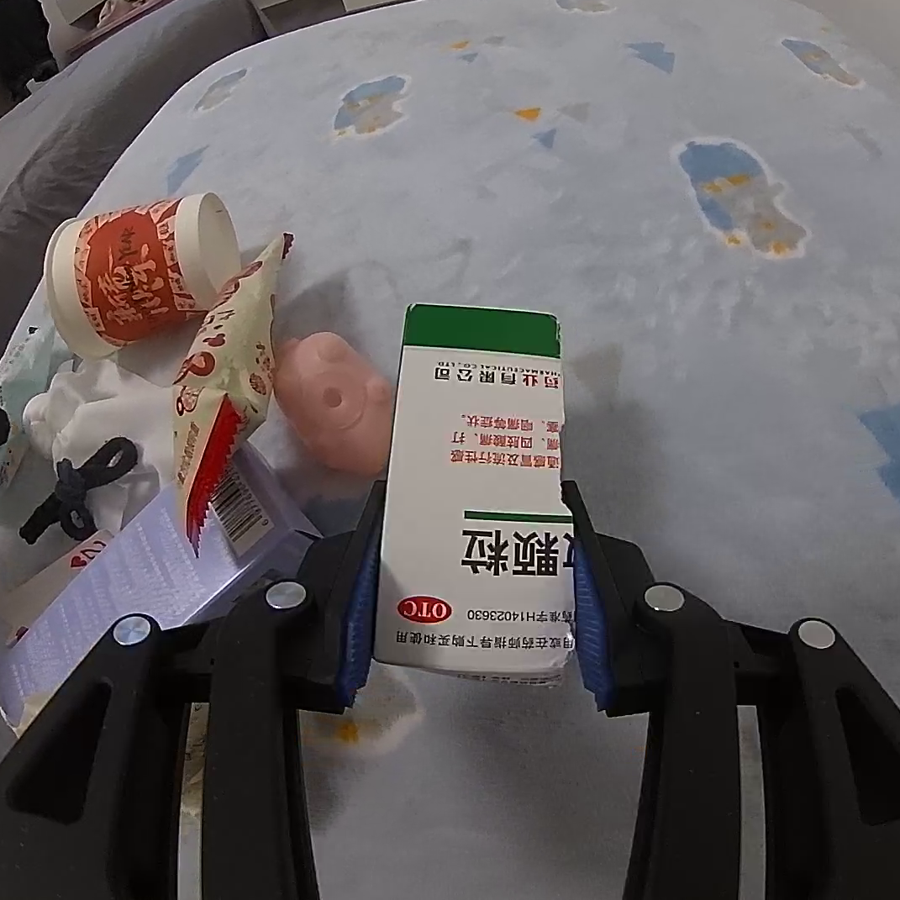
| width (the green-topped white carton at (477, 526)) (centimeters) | 3 |
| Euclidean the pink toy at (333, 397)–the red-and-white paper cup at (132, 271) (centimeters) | 12 |
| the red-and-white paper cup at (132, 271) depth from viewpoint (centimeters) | 18 |
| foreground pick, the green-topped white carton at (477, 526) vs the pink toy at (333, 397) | green-topped white carton |
